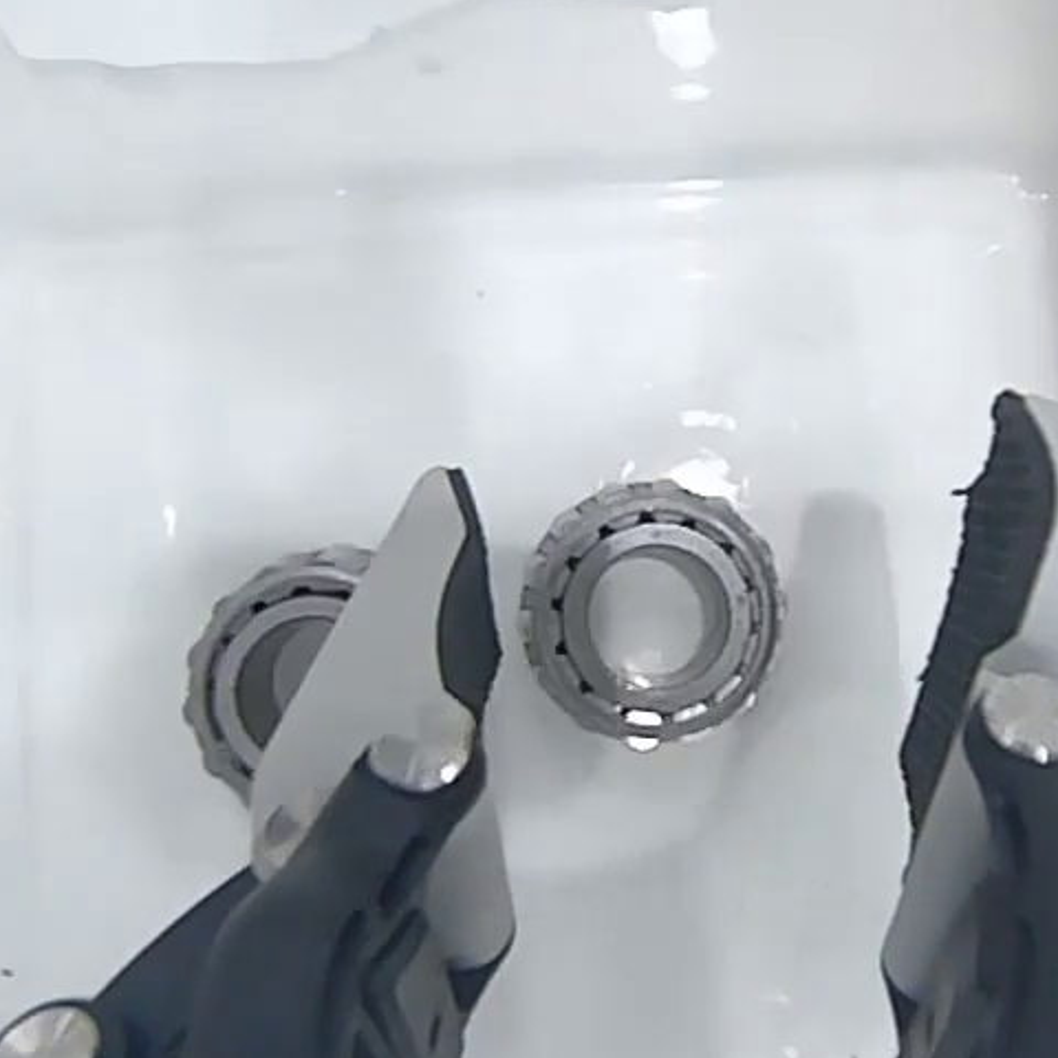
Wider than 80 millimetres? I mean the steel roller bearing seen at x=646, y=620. no
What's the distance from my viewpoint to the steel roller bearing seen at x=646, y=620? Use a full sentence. The steel roller bearing seen at x=646, y=620 is at a depth of 15.3 centimetres.
